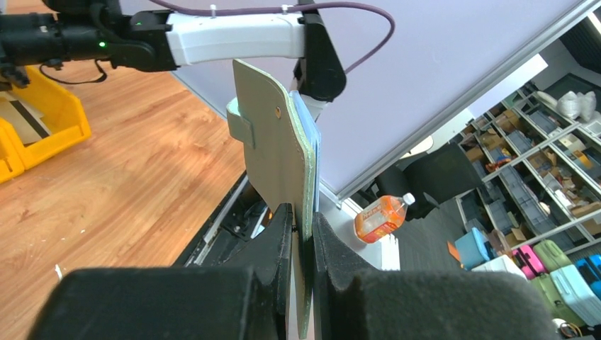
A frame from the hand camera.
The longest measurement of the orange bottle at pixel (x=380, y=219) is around twenty-one centimetres.
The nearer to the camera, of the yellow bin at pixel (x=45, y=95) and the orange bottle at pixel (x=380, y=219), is the yellow bin.
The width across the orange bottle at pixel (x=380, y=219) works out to ten centimetres.
